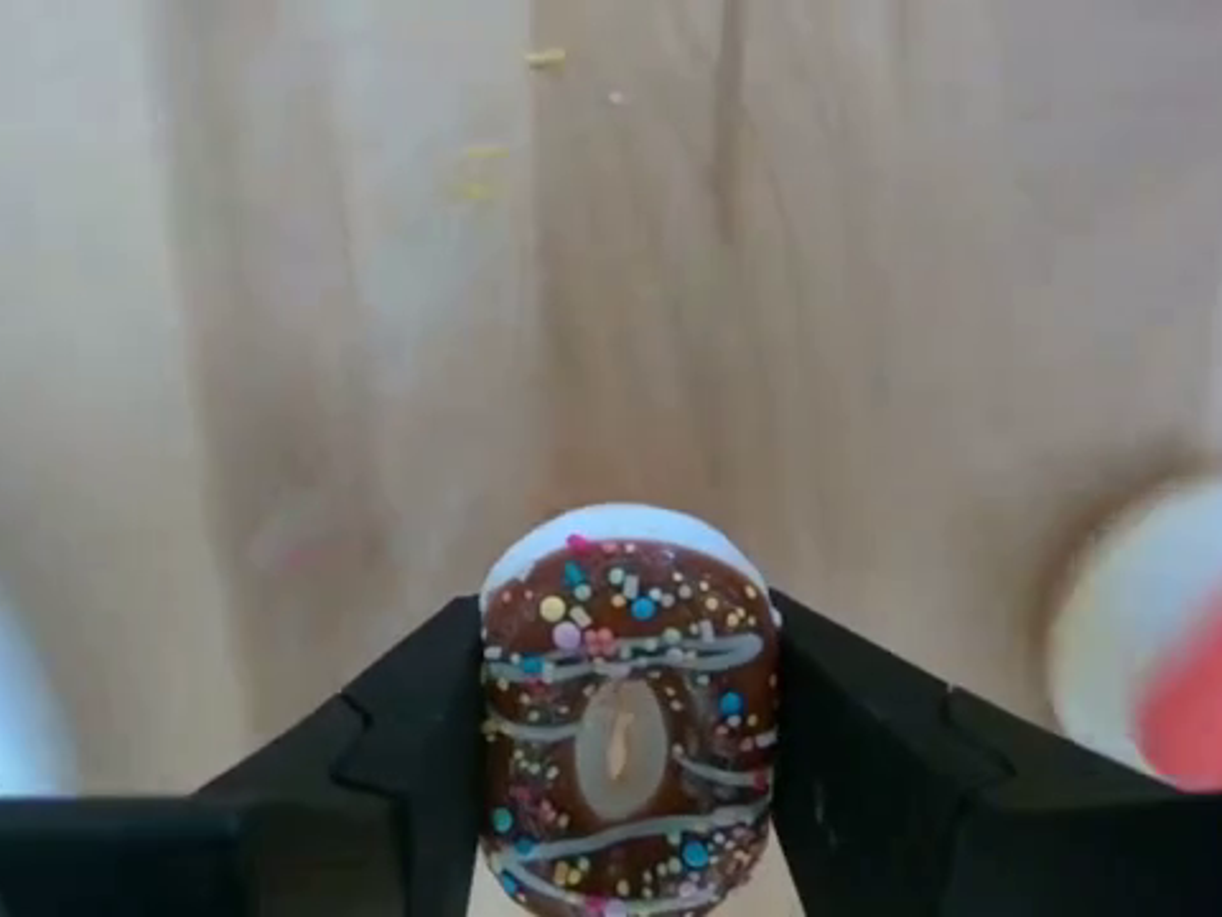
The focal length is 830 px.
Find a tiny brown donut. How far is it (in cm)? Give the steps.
Pixel: (630, 627)
Edges: (487, 710), (775, 710)
Size in the image = 775 - 487 = 288 px
Actual size ~ 3.1 cm
Depth = focal length * actual size / size in the image = 830 * 3.1 / 288 = 8.9 cm
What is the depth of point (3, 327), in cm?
10.7
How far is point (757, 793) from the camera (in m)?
0.087
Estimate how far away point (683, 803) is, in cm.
8.6
